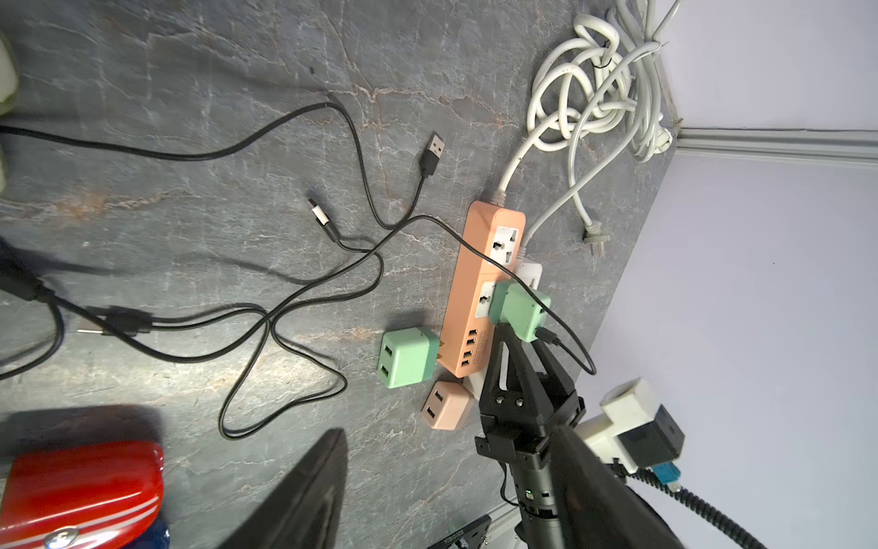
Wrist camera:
Input: Edge to edge, how wide is the loose green adapter at (x=409, y=356)? Reply in plain English.
Output: About 5.2 centimetres.
Input: What's the length of the vector from the loose green adapter at (x=409, y=356) to the pink adapter at (x=446, y=406)? Reply in plain English.
Output: Looks like 9.2 centimetres.
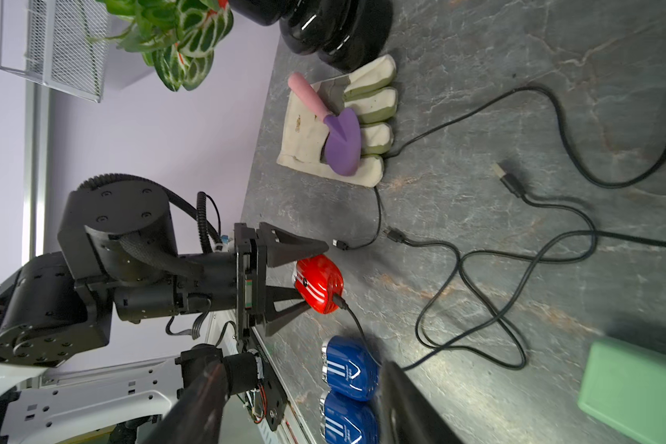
Input: Edge to edge, how wide is the red shaver at (x=321, y=284)? Reply in plain English.
Output: About 4.5 centimetres.
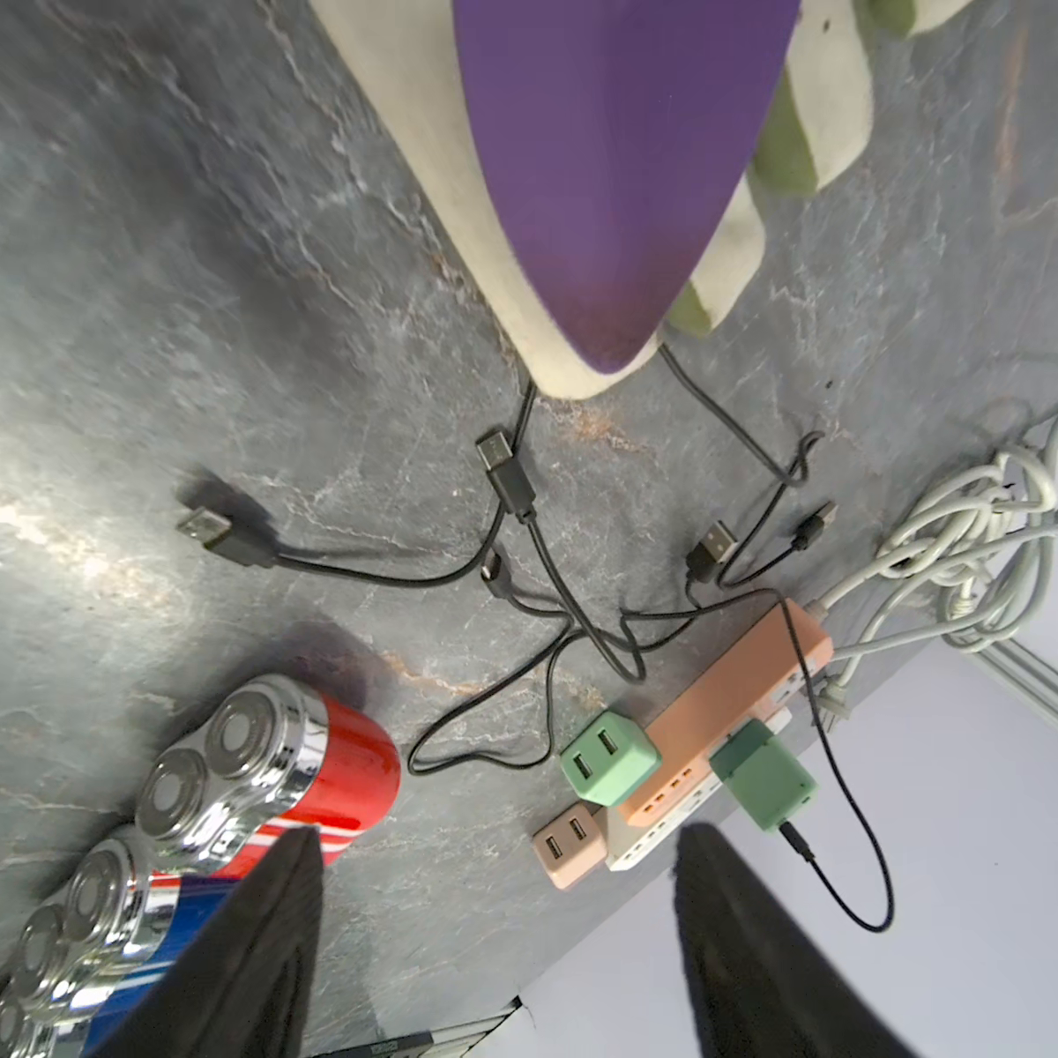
Input: Edge to edge, how wide is the pink charger at (x=568, y=843)? Reply in plain English.
Output: About 4.3 centimetres.
